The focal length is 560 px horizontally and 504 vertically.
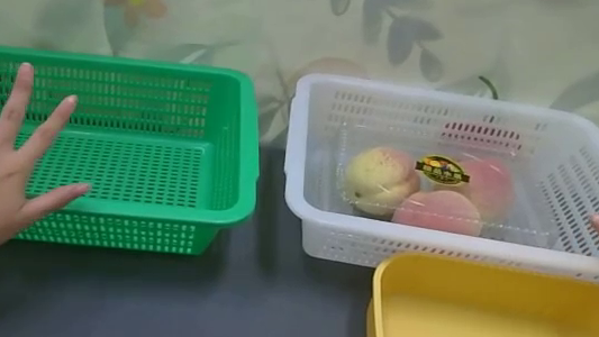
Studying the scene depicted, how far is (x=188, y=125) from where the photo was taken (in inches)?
26.82

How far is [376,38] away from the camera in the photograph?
65.5 cm

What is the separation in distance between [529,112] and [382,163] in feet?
0.72

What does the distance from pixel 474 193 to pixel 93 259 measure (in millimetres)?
394

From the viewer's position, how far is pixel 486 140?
722 millimetres

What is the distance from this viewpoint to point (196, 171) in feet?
2.13

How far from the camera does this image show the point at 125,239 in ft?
1.57

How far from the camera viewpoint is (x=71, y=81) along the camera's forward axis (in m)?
0.64

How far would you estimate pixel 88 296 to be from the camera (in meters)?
0.49

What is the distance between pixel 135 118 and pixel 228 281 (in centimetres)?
26.4

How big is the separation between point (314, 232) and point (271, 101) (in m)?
0.22

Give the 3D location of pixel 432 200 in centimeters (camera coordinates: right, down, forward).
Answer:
(12.8, 3.5, 57.9)

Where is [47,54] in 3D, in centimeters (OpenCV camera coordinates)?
(-28.8, -14.6, 60.5)

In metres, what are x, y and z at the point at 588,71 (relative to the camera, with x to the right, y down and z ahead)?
(0.317, -0.120, 0.682)

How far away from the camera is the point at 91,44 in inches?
24.54

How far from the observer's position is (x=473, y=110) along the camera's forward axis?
0.71 meters

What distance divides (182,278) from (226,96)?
23.7 centimetres
